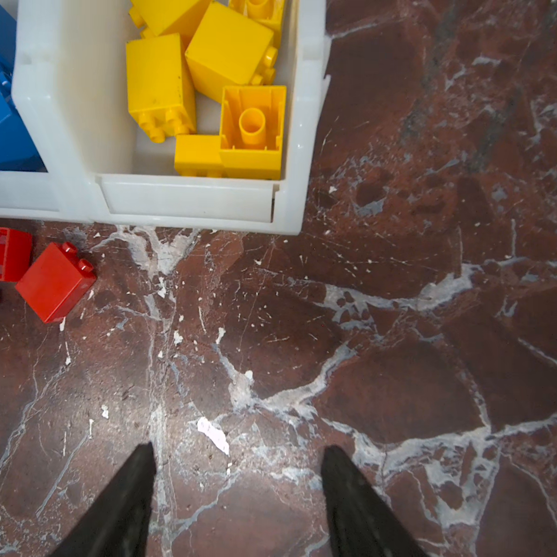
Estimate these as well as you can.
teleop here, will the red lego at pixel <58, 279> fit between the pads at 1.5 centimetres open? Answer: No.
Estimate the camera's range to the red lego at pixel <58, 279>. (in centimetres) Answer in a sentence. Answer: Seen from the camera, the red lego at pixel <58, 279> lies at a depth of 19.9 centimetres.
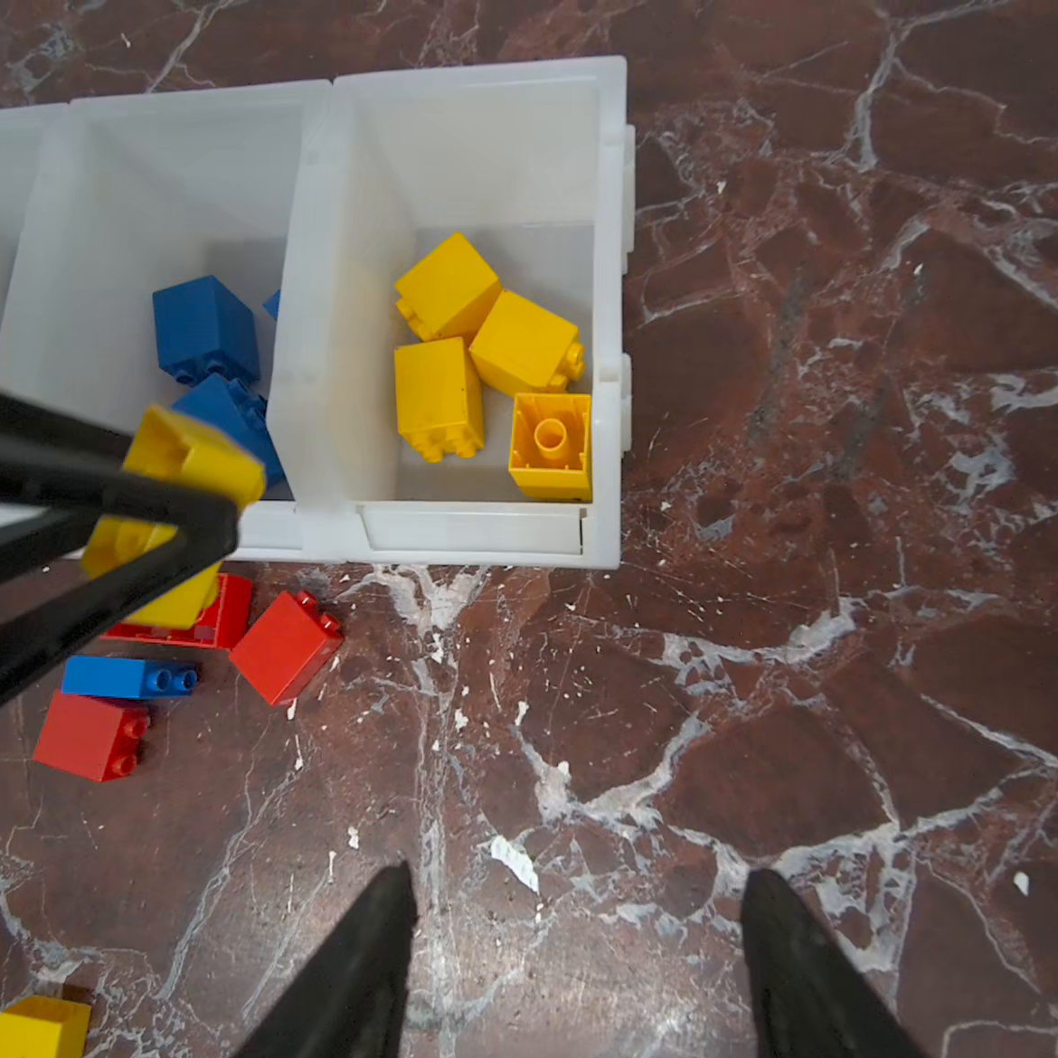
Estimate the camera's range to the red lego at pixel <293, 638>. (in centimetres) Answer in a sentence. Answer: Seen from the camera, the red lego at pixel <293, 638> lies at a depth of 27.8 centimetres.
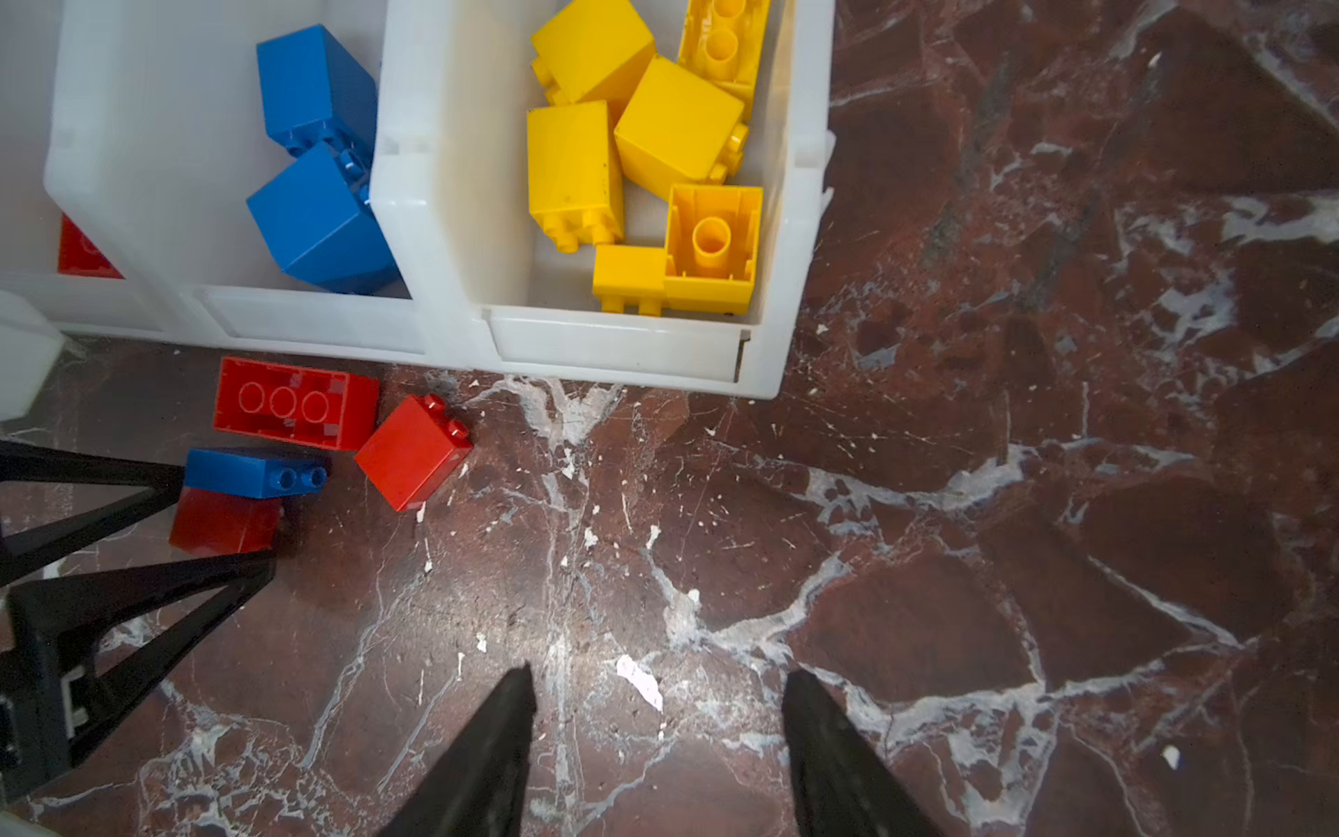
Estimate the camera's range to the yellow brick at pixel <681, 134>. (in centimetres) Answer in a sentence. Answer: Seen from the camera, the yellow brick at pixel <681, 134> lies at a depth of 17.4 centimetres.
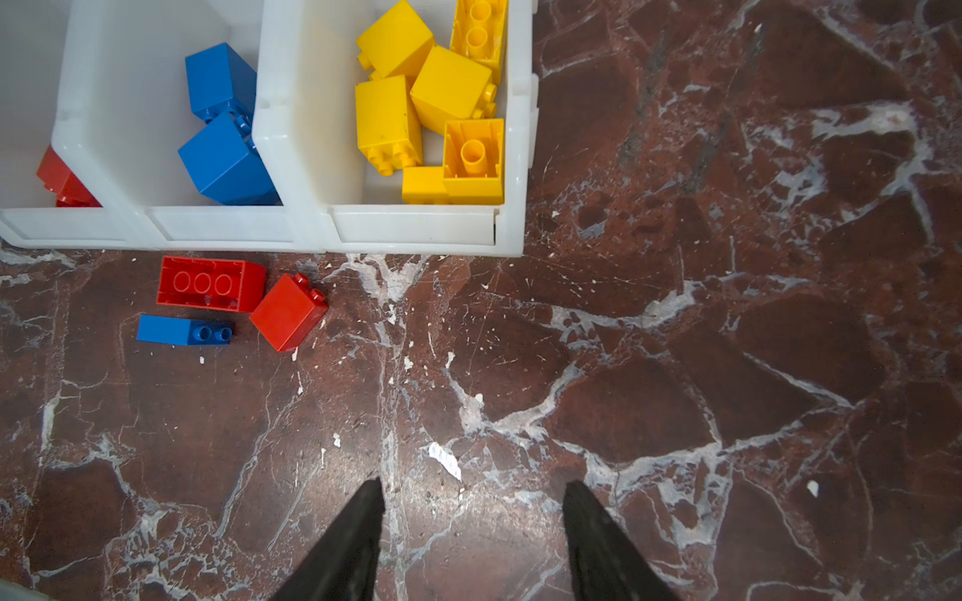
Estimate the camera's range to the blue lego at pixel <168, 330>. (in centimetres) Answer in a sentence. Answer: Seen from the camera, the blue lego at pixel <168, 330> lies at a depth of 21.6 centimetres.
